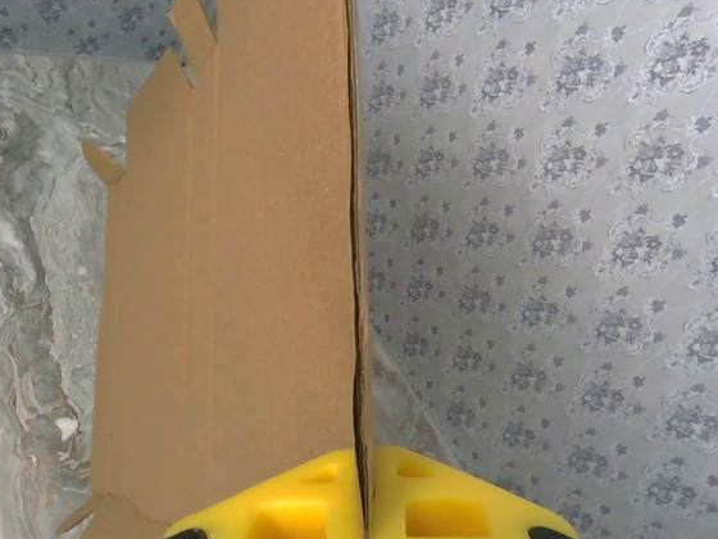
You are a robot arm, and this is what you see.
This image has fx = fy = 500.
far object pixel (671, 102) vs pixel (125, 109): Pixel (125, 109)
far object pixel (660, 436) vs pixel (427, 412): Pixel (427, 412)
far object pixel (235, 520) vs pixel (62, 127): Pixel (62, 127)
camera range to pixel (431, 259): 678 mm
measured distance pixel (431, 259) to pixel (62, 127): 521 mm
spatial distance pixel (235, 520) to pixel (125, 109): 796 mm
